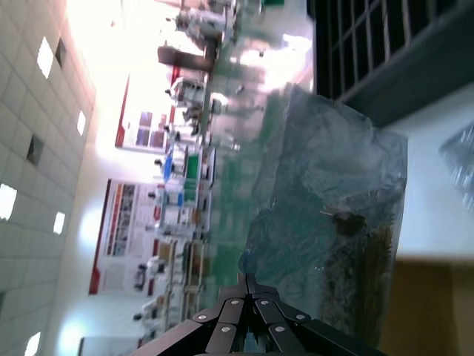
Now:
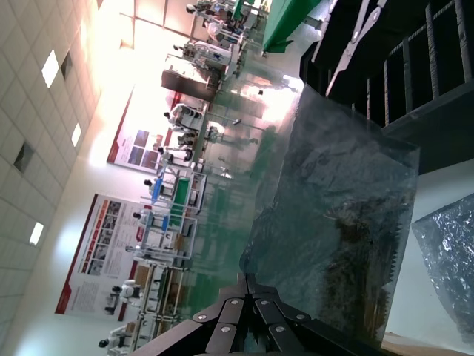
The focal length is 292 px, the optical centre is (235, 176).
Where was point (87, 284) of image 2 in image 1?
[114, 265]
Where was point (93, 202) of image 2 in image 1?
[108, 187]
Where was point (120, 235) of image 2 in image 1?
[138, 216]
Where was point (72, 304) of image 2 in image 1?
[102, 285]
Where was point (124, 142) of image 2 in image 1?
[128, 125]
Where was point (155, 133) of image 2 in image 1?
[158, 113]
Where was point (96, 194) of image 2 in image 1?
[110, 179]
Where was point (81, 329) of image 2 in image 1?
[114, 306]
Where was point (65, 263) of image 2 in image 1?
[90, 248]
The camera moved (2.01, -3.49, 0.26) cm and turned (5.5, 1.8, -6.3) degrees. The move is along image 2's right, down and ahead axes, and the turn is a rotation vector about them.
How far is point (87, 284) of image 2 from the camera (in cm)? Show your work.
Match in image 1: (114, 265)
Lens distortion: small
Without the rotation = (114, 265) rotated by (-5.5, -1.8, 6.3) degrees = (88, 283)
Parallax in x = 88 − 87 = 1 px, too small to triangulate
Depth ≈ 626.8 cm
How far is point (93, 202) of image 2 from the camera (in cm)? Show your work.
Match in image 1: (108, 187)
Lens distortion: small
Without the rotation = (108, 187) rotated by (-5.5, -1.8, 6.3) degrees = (94, 201)
Parallax in x = 94 − 93 = 1 px, too small to triangulate
Depth ≈ 671.4 cm
